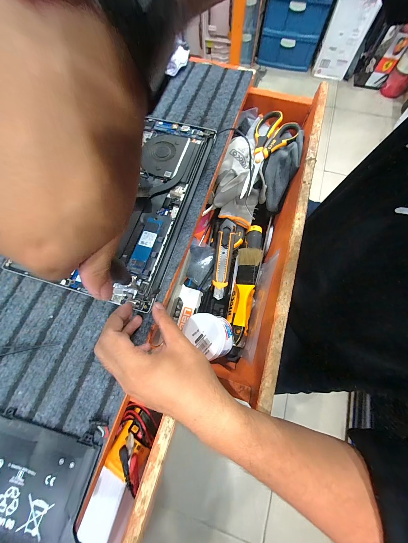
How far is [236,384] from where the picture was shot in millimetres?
261

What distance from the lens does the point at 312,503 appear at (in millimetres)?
189

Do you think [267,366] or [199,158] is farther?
[199,158]

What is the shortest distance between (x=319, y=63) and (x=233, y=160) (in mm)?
2068

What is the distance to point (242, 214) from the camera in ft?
1.450

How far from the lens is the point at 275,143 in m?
0.422

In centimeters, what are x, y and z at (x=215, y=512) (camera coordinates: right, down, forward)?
(4.4, 95.3, 79.9)

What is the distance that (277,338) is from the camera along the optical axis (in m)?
0.259

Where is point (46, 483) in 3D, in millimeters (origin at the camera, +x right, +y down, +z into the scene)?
(-157, 212, 203)

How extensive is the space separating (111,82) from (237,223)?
394mm

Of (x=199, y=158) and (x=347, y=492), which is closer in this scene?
(x=347, y=492)

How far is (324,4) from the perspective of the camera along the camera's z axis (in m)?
1.396

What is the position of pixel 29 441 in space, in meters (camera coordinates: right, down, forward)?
(-0.187, 0.182, 0.216)

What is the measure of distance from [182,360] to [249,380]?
14.8 centimetres

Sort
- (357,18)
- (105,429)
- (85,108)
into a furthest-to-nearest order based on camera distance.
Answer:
(357,18) > (105,429) > (85,108)

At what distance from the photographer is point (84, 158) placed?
77 millimetres

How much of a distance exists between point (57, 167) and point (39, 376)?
0.273 meters

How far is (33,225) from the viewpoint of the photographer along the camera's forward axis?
82mm

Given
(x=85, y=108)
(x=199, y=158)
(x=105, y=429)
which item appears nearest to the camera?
(x=85, y=108)

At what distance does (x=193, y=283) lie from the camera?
1.445 ft

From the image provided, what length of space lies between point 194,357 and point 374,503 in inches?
8.45

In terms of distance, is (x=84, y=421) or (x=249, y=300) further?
(x=249, y=300)

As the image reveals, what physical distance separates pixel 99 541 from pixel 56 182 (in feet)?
1.472
